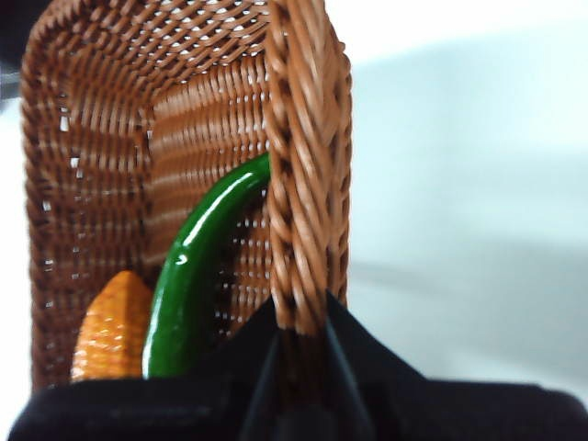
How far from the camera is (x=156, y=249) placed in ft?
0.790

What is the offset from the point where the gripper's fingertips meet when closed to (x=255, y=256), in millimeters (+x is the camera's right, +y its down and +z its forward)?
(-22, -12, 71)

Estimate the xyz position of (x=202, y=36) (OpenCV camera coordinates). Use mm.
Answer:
(-49, -90, 205)

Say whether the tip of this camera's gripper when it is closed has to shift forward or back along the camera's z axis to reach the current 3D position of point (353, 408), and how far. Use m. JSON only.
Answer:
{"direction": "back", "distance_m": 0.042}

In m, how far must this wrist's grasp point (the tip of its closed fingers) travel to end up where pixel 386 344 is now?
0.150

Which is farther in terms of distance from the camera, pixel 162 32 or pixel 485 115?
pixel 485 115

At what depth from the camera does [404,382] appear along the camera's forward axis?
0.063 metres

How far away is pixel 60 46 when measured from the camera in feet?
0.711

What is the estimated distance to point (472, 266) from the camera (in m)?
0.242

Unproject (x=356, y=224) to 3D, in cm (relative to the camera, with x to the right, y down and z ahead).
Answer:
(3.9, 0.4, 29.0)

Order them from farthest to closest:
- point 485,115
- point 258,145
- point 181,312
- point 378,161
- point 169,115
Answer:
point 378,161 → point 485,115 → point 169,115 → point 258,145 → point 181,312

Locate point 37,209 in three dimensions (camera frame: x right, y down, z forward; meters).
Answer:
(-0.137, -0.005, 0.216)

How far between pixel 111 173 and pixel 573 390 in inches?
10.58

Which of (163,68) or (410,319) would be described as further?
(410,319)

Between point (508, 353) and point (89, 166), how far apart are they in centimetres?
25.0

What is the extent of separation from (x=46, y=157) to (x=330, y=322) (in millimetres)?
193

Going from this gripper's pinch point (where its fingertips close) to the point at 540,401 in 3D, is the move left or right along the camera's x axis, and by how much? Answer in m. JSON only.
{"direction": "right", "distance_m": 0.031}

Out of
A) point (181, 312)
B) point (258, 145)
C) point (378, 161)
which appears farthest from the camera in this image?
point (378, 161)

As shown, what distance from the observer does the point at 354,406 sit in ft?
0.263

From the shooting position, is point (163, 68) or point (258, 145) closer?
point (258, 145)

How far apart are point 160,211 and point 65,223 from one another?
0.049m

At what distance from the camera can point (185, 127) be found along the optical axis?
0.232 metres

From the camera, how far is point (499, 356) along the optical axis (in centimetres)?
22.1

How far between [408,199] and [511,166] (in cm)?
6.3

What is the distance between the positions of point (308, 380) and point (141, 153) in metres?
0.191

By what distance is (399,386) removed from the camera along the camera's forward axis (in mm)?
61

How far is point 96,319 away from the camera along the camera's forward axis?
201 mm
